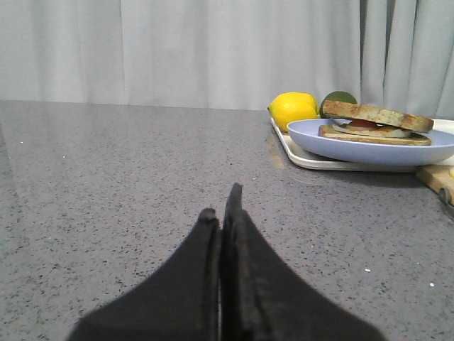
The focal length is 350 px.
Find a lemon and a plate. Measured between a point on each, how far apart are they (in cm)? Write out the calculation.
Lemon: at (292, 109), depth ≈ 58.6 cm
Plate: at (369, 145), depth ≈ 39.4 cm
Offset across the image ≈ 8.3 cm
Depth offset = 58.6 - 39.4 = 19.2 cm
Distance = √(offset across the image² + depth offset²) = √(8.3² + 19.2²) = 20.9 cm
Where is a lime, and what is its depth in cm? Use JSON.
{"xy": [338, 95], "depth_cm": 63.4}
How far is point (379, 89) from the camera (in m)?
0.78
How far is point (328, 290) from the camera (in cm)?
24.1
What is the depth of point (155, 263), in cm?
26.1
